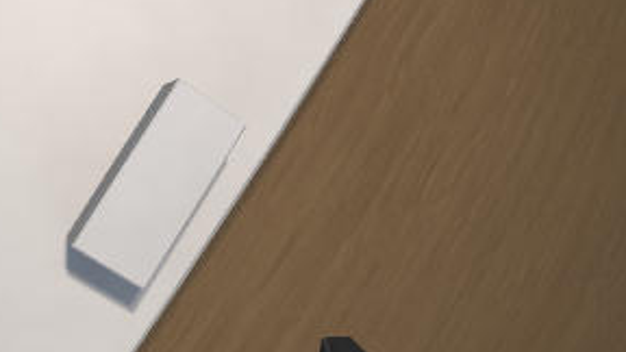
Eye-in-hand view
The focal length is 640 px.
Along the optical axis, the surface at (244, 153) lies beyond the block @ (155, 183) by 3.8 centimetres.
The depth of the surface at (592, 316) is 158.5 centimetres.
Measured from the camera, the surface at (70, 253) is 19.6 centimetres away.
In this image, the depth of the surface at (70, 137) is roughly 19.5 centimetres.
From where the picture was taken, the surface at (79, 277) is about 19.8 centimetres away.
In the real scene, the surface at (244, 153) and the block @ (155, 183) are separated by 4.5 centimetres, point to point.
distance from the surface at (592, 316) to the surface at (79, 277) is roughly 165.4 centimetres
